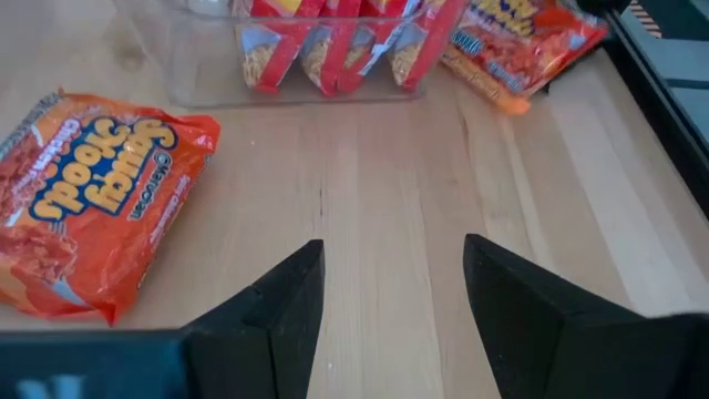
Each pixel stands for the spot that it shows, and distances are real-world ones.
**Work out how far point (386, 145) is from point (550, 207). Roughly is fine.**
roughly 14 cm

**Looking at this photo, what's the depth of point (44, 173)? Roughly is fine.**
I'd estimate 21 cm.

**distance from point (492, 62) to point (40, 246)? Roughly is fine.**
roughly 37 cm

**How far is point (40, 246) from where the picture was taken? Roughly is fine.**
Looks like 19 cm.

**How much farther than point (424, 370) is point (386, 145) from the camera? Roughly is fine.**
By about 9 cm.

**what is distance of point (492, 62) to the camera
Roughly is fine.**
34 cm.

